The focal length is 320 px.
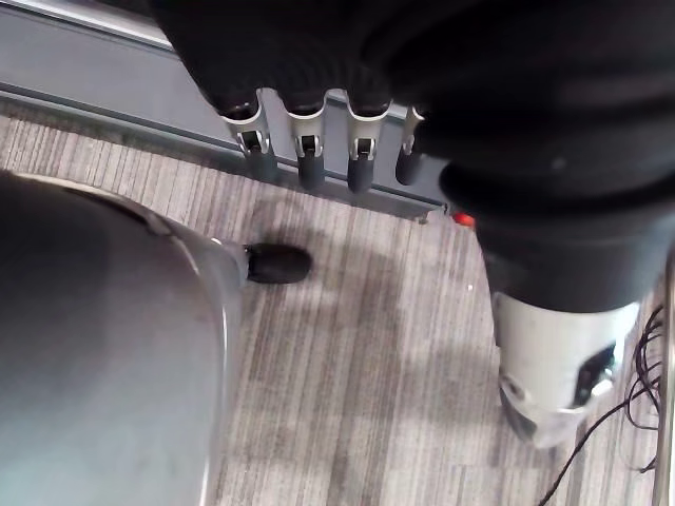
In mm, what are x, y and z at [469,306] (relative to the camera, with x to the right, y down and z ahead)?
(246, 89, 645)

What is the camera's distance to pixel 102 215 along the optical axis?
0.475 feet

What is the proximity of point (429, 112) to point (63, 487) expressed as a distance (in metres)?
0.148

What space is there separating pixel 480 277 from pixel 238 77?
0.650 m

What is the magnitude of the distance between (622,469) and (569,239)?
39.26 inches

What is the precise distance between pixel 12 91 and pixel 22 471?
0.451 metres

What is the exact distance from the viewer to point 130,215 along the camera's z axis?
6.47 inches

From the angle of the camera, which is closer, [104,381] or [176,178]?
[104,381]

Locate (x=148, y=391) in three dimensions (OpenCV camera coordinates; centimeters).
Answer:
(-8.4, 5.5, 13.6)

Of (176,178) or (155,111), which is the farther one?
(176,178)

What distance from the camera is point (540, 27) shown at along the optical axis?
0.045m

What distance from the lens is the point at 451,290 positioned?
0.638m

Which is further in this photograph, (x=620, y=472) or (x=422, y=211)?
(x=620, y=472)

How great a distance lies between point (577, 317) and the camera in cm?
8.1

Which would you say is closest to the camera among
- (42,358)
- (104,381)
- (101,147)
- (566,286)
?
(566,286)

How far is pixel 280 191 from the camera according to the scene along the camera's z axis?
1.867 feet

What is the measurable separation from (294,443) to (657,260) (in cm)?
59.6

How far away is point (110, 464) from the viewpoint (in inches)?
4.50

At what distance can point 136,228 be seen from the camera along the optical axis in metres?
0.159

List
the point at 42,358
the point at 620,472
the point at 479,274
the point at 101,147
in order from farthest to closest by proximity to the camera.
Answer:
the point at 620,472 > the point at 479,274 > the point at 101,147 > the point at 42,358

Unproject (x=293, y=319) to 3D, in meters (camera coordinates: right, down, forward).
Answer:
(-0.094, 0.102, 0.564)

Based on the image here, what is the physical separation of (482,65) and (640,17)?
2.0 cm

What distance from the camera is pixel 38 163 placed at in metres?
0.460
